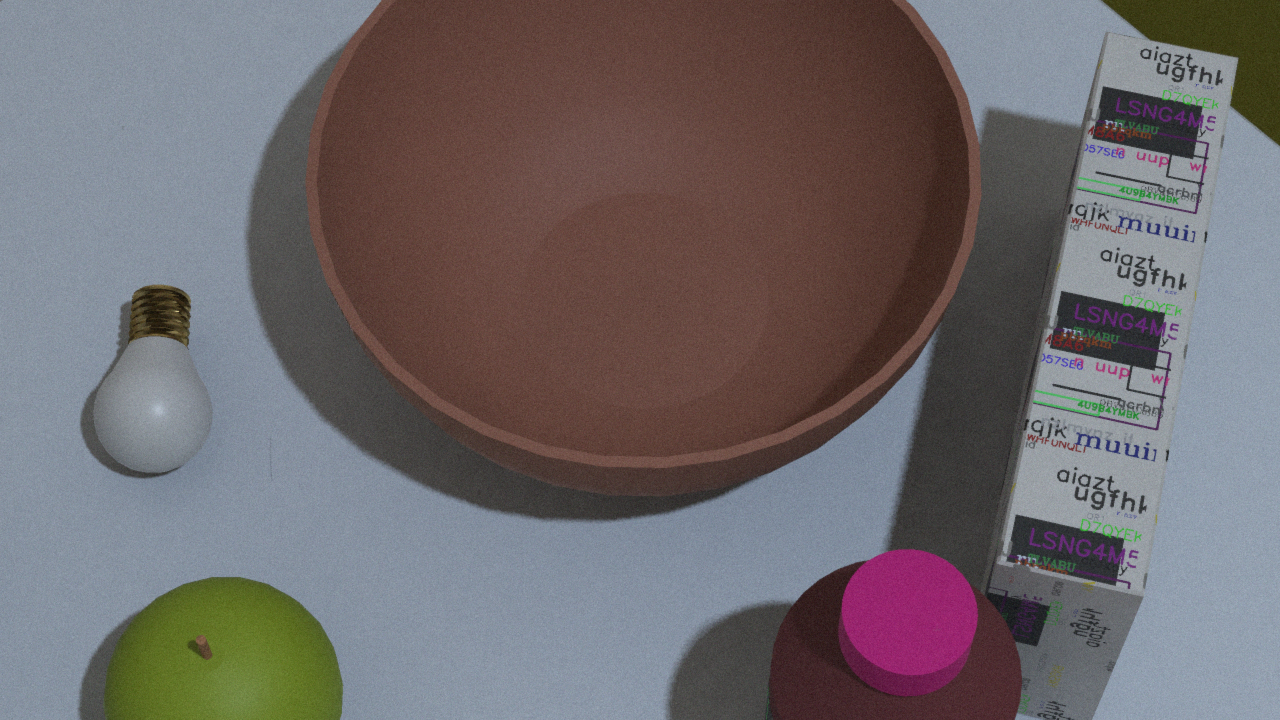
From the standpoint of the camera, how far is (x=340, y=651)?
70.3 cm

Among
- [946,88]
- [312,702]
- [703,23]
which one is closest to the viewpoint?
[312,702]

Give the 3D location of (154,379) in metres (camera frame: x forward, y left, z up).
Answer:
(0.706, 0.132, -0.005)

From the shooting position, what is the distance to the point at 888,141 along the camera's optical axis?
0.732 meters

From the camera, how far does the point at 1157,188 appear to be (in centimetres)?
66.2

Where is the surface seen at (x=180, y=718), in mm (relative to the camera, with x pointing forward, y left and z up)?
(639, 113, -88)

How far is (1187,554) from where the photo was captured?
71.4cm

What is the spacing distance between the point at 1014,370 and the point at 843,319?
0.171ft

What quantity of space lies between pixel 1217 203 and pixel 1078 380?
6.04 inches

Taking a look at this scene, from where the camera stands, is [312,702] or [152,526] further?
[152,526]

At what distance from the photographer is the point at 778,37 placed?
0.747 m

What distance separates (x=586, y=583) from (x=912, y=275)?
0.123 m

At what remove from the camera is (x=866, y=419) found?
2.410 feet

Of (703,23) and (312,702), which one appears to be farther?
(703,23)

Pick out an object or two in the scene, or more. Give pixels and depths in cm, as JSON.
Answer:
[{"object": "bowl", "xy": [643, 224], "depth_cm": 76.0}, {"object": "bottle", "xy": [894, 647], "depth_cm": 57.1}]

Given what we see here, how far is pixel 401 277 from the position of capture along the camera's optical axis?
28.59 inches

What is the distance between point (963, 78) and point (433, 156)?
6.51 inches

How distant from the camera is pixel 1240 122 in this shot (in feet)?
2.560
